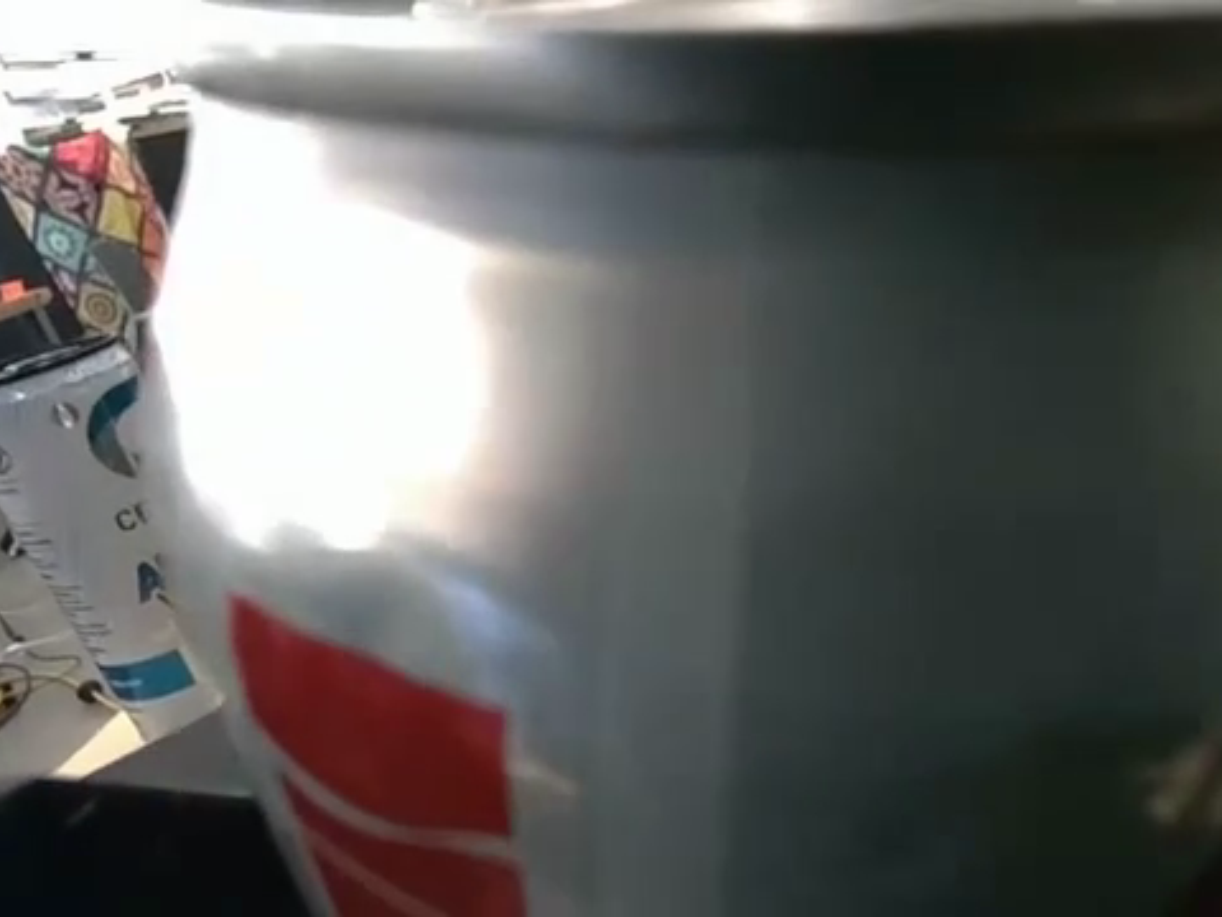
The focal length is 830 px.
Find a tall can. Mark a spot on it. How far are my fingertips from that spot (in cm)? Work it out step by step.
Where the fingertips would meet: pixel (712, 610), depth ~ 11.0 cm
Tall can: pixel (36, 411), depth ~ 25.8 cm
Ahead = object depth - fingertip depth = 25.8 - 11.0 = 14.8 cm
Right of the fingertips ~ -19.9 cm
Down from the fingertips ~ -3.6 cm
Straight-line distance = sqrt(ahead**2 + right**2 + down**2) = sqrt(14.8**2 + (-19.9)**2 + (-3.6)**2) = 25.1 cm
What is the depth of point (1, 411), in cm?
25.6
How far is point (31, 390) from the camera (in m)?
0.258
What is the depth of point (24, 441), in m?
0.258
